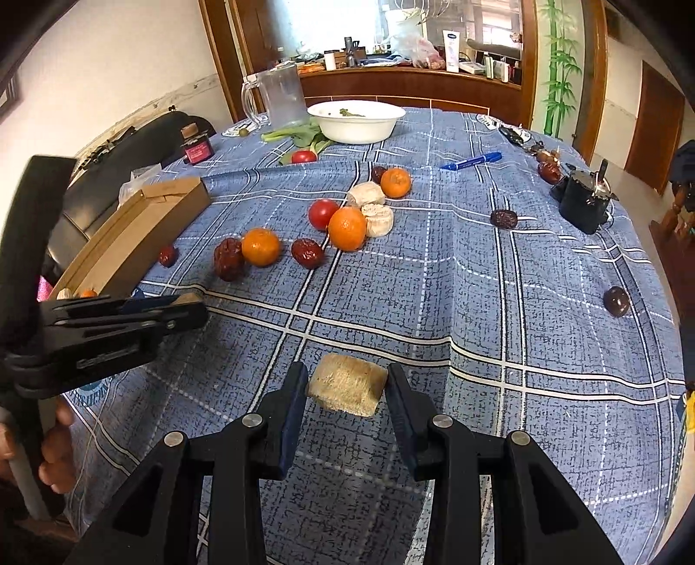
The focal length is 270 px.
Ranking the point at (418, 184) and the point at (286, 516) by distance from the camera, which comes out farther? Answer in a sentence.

Of the point at (418, 184) and the point at (286, 516), the camera is farther from the point at (418, 184).

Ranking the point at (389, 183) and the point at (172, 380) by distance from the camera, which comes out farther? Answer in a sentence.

Of the point at (389, 183) and the point at (172, 380), the camera is farther from the point at (389, 183).

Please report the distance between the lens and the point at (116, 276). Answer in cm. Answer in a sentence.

The camera sees the point at (116, 276) at a depth of 20.7 cm.

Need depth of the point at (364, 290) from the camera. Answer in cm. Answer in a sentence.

The depth at the point at (364, 290) is 19.2 cm.

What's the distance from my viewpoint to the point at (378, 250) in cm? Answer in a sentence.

Looking through the camera, the point at (378, 250) is about 21.7 cm away.

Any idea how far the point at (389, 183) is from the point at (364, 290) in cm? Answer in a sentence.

The real-world distance between the point at (389, 183) and the point at (364, 290) is approximately 12.9 cm.

